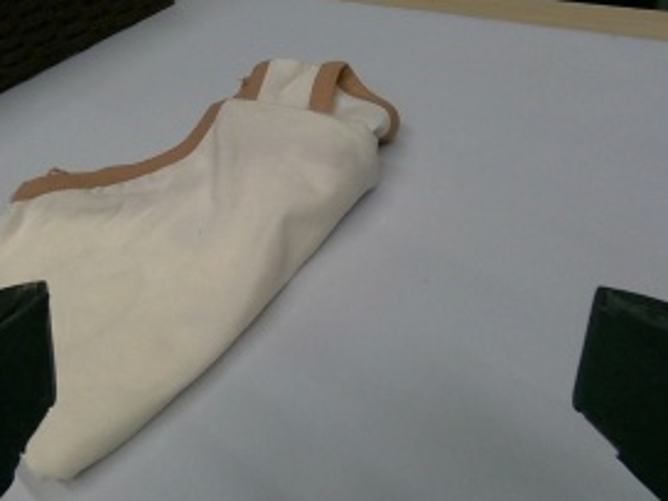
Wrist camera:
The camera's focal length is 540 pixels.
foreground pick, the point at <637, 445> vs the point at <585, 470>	The point at <637, 445>
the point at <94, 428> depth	17.8 cm
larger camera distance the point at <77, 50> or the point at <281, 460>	The point at <77, 50>
